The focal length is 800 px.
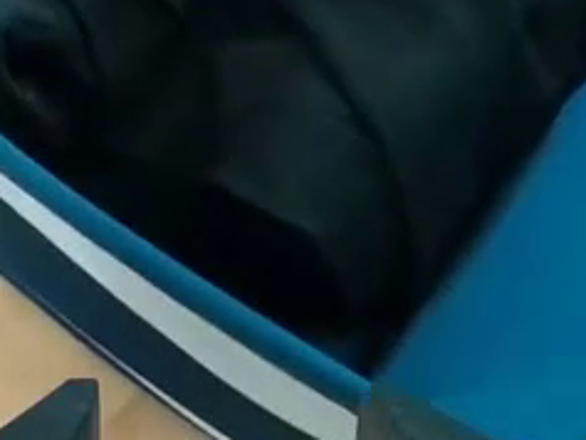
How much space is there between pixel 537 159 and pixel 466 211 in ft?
0.130

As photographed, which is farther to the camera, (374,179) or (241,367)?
(374,179)

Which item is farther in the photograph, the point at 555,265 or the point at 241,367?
the point at 555,265

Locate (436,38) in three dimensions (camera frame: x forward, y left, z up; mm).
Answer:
(249, -40, 52)

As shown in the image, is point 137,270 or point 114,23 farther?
point 114,23

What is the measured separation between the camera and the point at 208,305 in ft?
0.481

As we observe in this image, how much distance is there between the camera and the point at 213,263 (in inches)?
9.79

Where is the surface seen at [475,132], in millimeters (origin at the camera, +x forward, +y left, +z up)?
(261, -54, 26)

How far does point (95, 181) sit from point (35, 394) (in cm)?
7.3

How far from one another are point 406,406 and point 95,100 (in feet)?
0.507

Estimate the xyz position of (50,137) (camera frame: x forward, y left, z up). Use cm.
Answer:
(20.5, 6.4, 2.2)

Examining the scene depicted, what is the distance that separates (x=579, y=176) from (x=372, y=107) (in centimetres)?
6.4

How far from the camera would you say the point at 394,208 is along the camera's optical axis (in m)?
0.238

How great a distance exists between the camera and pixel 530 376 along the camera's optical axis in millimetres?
165

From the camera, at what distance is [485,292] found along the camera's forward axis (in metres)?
0.221

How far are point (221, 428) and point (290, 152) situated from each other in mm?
84

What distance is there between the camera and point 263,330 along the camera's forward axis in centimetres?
14.5

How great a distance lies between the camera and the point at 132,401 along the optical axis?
26.0cm

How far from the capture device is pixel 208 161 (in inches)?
9.54

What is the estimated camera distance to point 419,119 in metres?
0.241

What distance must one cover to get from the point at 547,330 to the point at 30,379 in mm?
161

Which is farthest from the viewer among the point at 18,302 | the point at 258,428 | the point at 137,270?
the point at 18,302

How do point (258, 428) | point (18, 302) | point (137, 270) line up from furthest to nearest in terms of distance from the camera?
1. point (18, 302)
2. point (258, 428)
3. point (137, 270)
